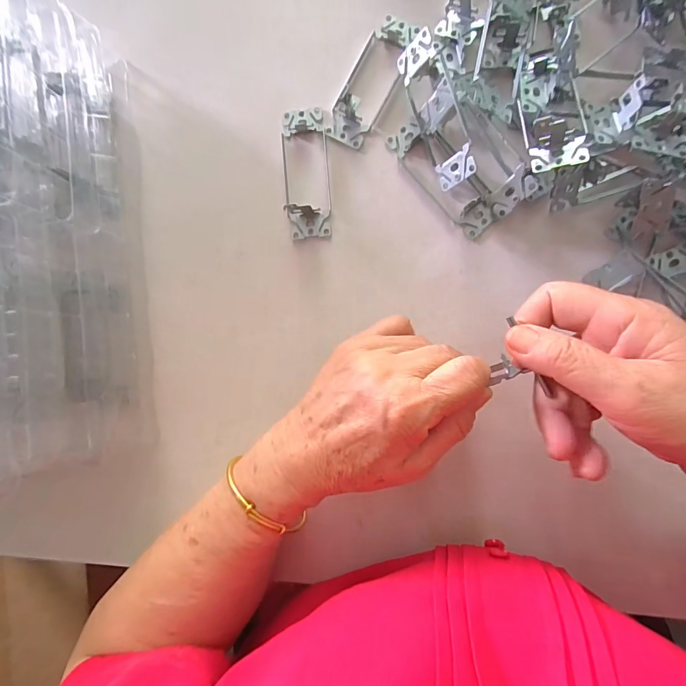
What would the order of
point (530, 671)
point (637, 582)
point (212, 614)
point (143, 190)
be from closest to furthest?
point (530, 671)
point (212, 614)
point (637, 582)
point (143, 190)

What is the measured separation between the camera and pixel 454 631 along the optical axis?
19.1cm

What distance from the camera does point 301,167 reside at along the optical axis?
1.037ft

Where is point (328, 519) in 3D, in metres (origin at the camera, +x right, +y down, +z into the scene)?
(-0.011, 0.141, 0.307)

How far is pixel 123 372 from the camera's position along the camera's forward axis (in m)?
0.31

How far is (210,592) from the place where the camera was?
0.25 meters

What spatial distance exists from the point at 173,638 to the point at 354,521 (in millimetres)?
143

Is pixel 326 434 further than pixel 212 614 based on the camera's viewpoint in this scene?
No

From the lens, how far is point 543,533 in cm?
28.7

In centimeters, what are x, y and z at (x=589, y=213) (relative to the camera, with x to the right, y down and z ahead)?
(18.1, -9.5, 28.2)

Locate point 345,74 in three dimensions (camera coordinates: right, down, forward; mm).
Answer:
(2, -217, 310)

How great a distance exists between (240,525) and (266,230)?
0.22 m

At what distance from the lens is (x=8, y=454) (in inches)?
8.85

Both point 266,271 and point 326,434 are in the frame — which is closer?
point 326,434

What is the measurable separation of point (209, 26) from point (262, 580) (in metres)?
0.46

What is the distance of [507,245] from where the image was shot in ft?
0.97

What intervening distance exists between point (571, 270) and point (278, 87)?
10.92 inches

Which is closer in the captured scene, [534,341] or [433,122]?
[534,341]

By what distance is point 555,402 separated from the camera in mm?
219

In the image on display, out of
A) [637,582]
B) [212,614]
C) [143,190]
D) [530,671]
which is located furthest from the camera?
[143,190]

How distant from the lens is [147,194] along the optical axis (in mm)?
333

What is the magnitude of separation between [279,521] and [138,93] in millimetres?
370

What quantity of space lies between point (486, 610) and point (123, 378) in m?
0.30
